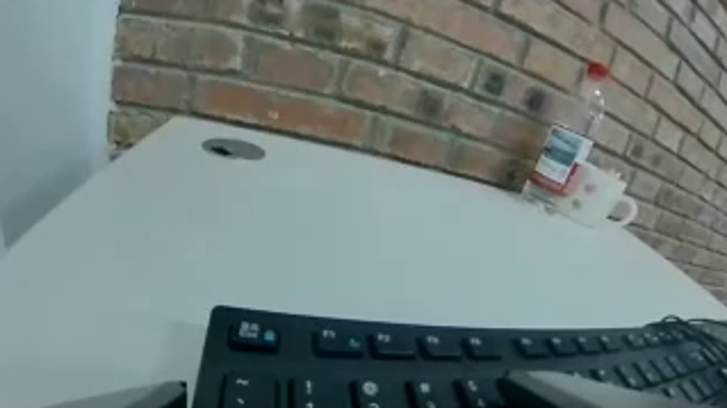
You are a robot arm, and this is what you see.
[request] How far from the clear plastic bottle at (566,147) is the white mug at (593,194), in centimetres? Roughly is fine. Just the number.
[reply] 11
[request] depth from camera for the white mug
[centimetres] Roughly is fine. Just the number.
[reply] 45
